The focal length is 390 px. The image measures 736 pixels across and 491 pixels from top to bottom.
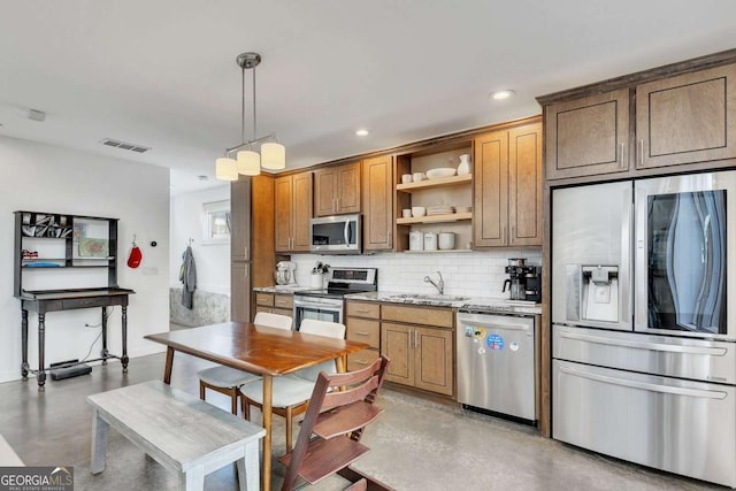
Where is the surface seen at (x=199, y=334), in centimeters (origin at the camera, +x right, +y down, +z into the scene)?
(-111, 58, 254)

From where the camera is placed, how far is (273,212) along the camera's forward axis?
512 centimetres

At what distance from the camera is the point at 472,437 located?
275 centimetres

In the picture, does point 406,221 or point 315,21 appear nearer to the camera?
point 315,21

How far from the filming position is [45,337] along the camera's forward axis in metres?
4.12

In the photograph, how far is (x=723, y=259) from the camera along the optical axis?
2158mm

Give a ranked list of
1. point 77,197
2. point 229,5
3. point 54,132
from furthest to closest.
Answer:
point 77,197 → point 54,132 → point 229,5

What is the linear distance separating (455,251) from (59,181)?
4.37 metres

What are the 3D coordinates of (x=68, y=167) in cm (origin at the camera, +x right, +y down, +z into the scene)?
(-337, -88, 433)

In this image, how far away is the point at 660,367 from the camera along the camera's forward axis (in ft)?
7.50

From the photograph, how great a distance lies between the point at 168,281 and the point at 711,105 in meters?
5.65

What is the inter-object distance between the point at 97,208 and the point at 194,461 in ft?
13.7

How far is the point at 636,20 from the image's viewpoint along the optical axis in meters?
1.90

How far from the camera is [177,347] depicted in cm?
222

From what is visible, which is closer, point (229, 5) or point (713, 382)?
point (229, 5)

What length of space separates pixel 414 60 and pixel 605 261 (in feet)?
5.77

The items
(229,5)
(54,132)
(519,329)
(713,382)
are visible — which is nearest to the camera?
(229,5)

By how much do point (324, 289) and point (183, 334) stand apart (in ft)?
7.62

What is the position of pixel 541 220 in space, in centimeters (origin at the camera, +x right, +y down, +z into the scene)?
(137, -20, 306)

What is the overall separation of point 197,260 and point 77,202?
8.92 feet

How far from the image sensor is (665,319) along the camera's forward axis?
2.30 m

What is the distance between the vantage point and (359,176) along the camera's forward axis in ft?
14.0

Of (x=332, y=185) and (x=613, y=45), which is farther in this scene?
(x=332, y=185)
